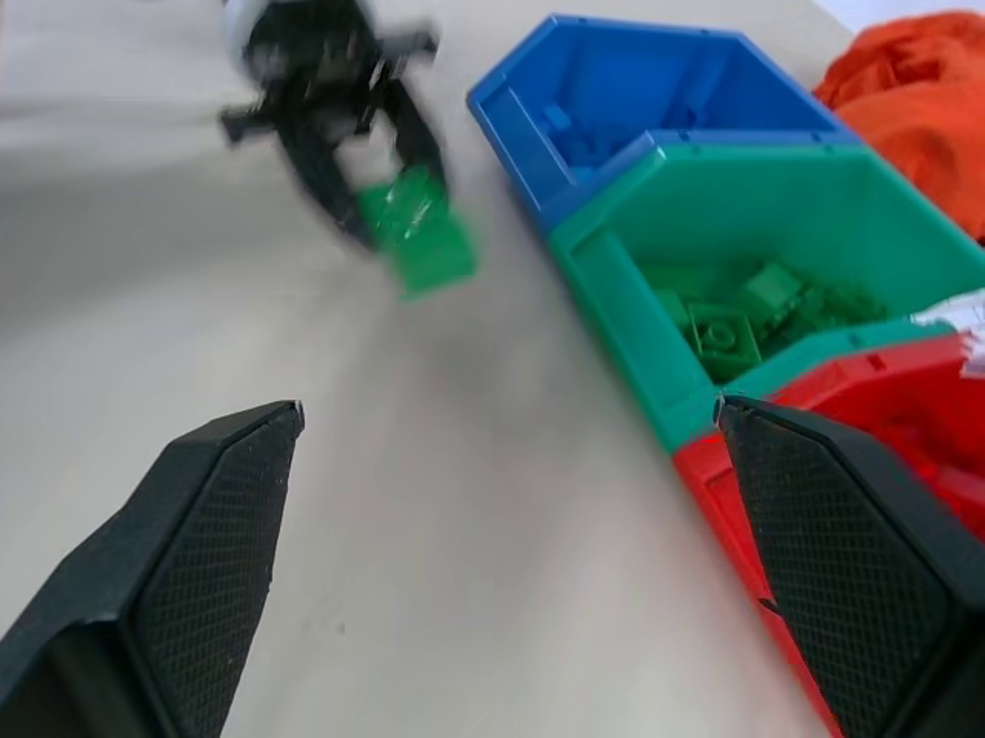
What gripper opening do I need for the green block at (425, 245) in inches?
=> 1.4 in
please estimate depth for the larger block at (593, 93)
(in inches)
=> 14.1 in
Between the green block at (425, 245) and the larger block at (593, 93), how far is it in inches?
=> 7.1 in
